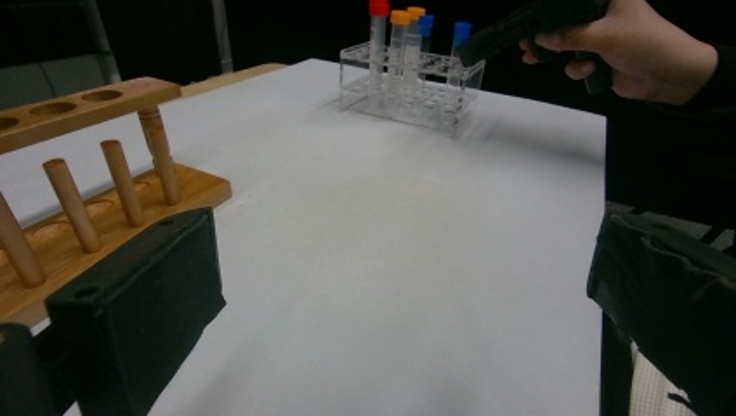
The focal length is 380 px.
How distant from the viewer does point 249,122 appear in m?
0.44

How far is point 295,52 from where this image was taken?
139.4cm

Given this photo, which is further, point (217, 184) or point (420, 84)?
point (420, 84)

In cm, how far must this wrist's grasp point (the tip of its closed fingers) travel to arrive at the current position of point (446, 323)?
11.9

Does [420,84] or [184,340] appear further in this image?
[420,84]

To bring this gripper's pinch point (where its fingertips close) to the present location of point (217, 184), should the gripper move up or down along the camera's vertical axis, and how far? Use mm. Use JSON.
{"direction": "up", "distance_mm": 26}

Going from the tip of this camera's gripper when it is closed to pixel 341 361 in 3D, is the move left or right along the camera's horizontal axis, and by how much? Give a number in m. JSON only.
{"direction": "left", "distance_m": 0.023}

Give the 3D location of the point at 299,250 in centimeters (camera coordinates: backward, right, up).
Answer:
(-25.6, -4.7, -2.8)

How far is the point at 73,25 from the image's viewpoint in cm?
156.0

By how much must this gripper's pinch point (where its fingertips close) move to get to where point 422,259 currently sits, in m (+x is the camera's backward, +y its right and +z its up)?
(-0.142, 0.027, -0.027)

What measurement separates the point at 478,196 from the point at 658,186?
1.09 m

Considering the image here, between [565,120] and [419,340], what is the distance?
0.43 metres

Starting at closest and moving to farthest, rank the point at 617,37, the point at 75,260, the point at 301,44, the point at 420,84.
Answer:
the point at 75,260
the point at 617,37
the point at 420,84
the point at 301,44

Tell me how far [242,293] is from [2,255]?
13.4cm

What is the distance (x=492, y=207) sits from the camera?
315 mm

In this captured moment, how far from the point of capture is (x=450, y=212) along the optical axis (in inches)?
12.01

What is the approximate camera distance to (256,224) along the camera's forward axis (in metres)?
0.28

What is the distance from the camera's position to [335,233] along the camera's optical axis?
0.899ft

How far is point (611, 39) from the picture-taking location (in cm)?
32.2

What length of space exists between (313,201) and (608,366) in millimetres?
221

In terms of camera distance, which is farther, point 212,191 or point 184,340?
point 212,191

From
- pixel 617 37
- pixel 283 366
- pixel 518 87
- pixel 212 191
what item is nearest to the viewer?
pixel 283 366

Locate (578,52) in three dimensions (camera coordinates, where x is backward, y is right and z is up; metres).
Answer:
(-0.357, 0.201, 0.149)

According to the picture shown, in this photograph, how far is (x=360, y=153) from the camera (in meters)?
0.38

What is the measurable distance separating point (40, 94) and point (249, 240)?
5.656 ft

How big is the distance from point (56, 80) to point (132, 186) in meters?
1.70

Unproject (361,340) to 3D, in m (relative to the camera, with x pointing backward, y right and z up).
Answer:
(-0.200, -0.003, -0.070)
